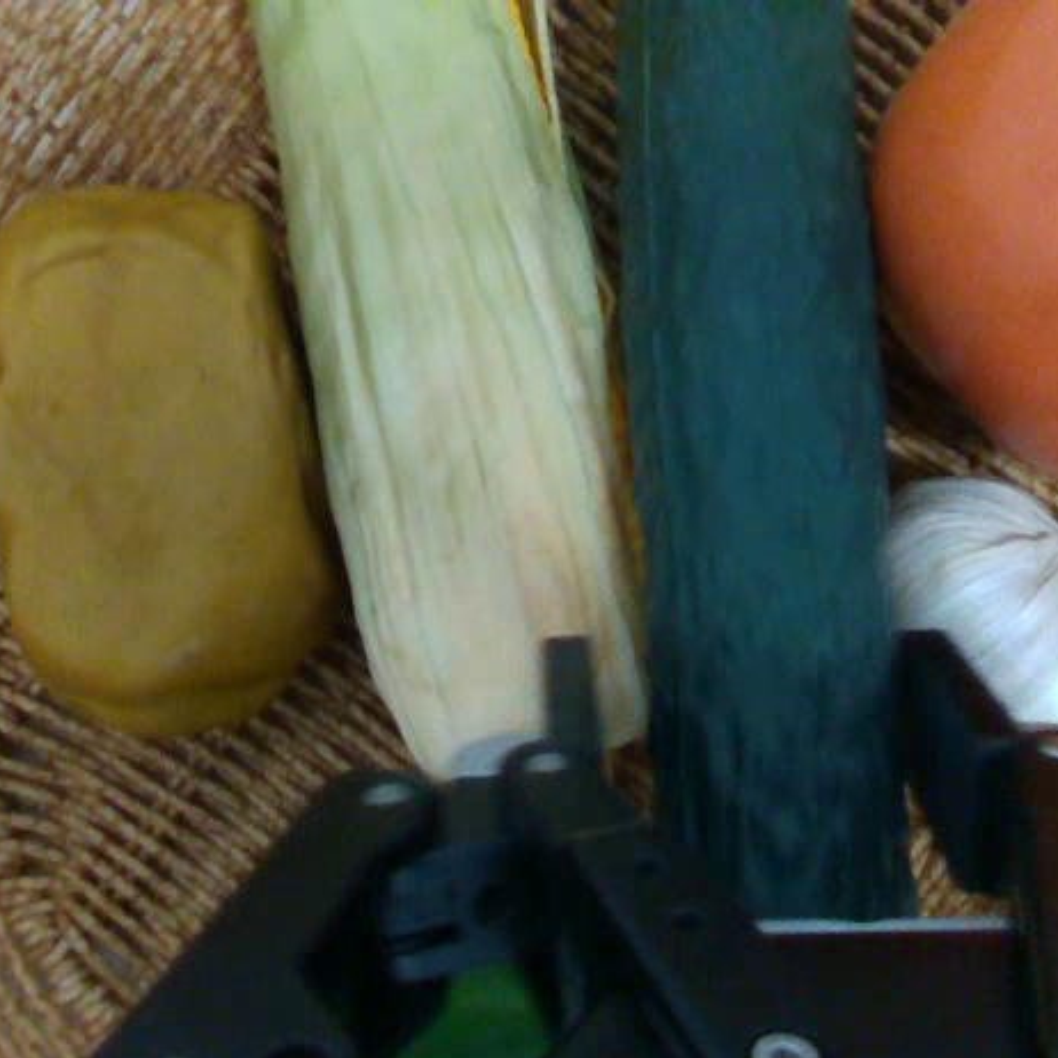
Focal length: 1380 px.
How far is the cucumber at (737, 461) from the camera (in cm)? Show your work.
Real size ~ 3.6 cm
Edge pixels: (634, 468), (886, 451)
Size in the image = sqrt((886 - 634)**2 + (468 - 451)**2) = 253 px
Distance from the camera = focal length * real size / size in the image = 1380 * 3.6 / 253 = 19.6 cm
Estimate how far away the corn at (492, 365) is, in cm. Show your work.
Real size ~ 4.7 cm
Edge pixels: (315, 395), (606, 347)
Size in the image = sqrt((606 - 315)**2 + (395 - 347)**2) = 295 px
Distance from the camera = focal length * real size / size in the image = 1380 * 4.7 / 295 = 22.0 cm
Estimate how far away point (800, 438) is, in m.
0.193
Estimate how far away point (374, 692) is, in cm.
25.9
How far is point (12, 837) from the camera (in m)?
0.260
